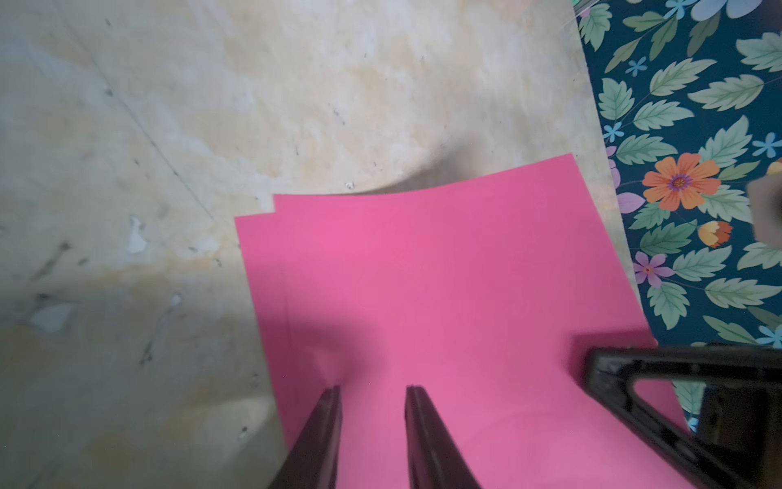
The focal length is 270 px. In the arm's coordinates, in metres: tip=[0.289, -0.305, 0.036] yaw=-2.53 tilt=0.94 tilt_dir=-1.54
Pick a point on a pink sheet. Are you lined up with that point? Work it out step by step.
Pink sheet: at (452, 289)
Where the gripper would land if it went straight down: (352, 391)
Gap right in the image: about 0.041 m
Gap up in the image: about 0.040 m
Image right, in the arm's axes = (cos(yaw), sin(yaw)) = (cos(-2.53), sin(-2.53)) = (-0.819, -0.574)
Image up, in the arm's axes = (-sin(yaw), cos(yaw)) = (0.574, -0.819)
Move = gap right * image right + gap up * image up = 0.041 * (-0.819, -0.574) + 0.040 * (0.574, -0.819) = (-0.011, -0.056) m
Target = tip + move = (0.289, -0.305) + (-0.011, -0.056) = (0.278, -0.361) m
Distance to move = sqrt((-0.011)^2 + (-0.056)^2) = 0.057 m
Lined up (within 0.02 m)? 0.057 >= 0.02, so no
